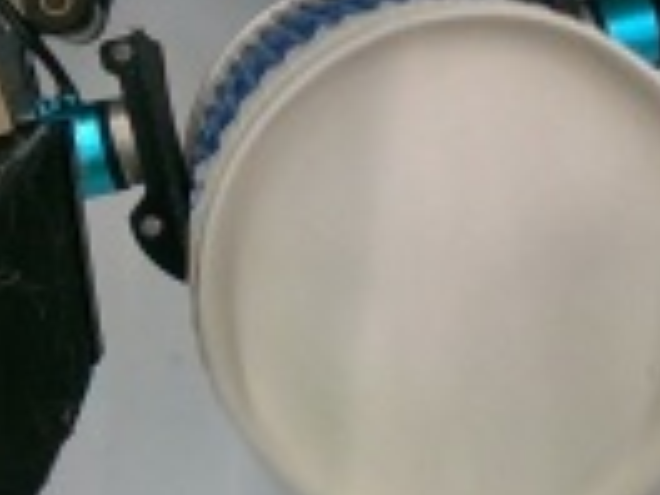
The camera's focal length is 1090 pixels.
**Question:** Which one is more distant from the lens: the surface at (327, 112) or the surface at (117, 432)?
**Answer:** the surface at (117, 432)

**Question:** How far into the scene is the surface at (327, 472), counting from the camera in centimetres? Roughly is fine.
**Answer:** approximately 13 cm

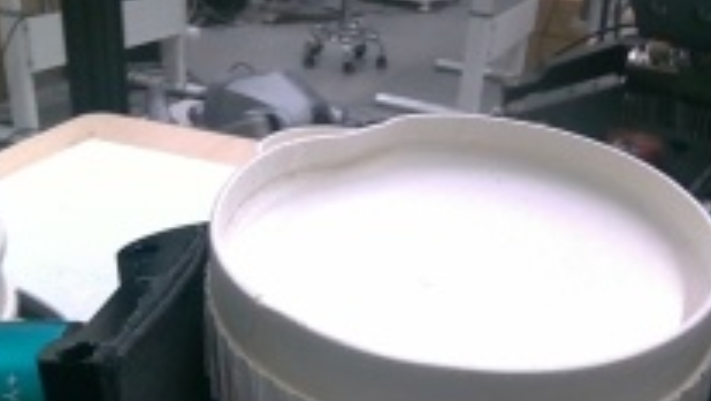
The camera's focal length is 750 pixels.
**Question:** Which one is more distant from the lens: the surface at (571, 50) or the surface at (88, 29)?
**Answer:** the surface at (88, 29)

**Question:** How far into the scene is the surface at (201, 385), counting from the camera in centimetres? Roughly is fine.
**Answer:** approximately 9 cm

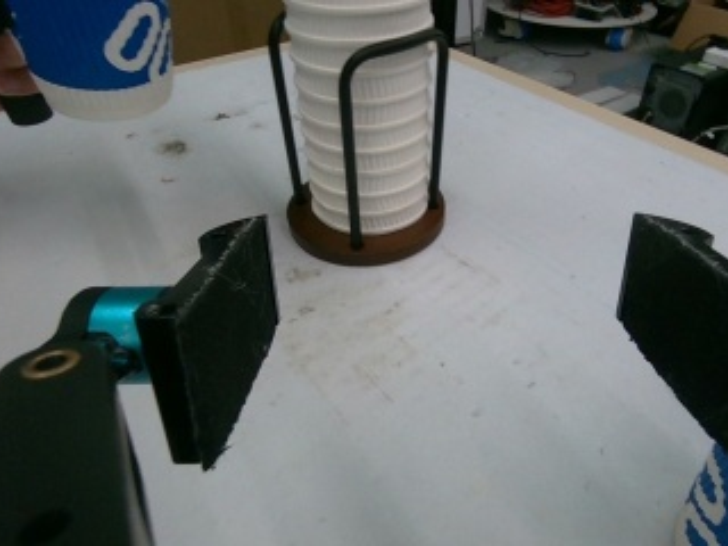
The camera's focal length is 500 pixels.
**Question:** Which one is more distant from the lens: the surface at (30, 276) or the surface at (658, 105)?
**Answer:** the surface at (658, 105)

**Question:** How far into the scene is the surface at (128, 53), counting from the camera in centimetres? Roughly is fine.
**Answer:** approximately 22 cm

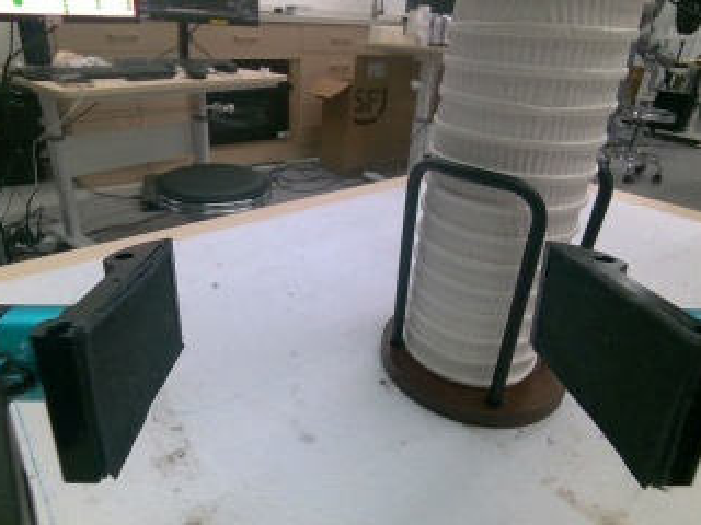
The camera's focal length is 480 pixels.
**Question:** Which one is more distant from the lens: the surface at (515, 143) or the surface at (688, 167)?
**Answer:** the surface at (688, 167)

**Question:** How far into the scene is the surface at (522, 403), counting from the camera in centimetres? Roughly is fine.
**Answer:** approximately 25 cm

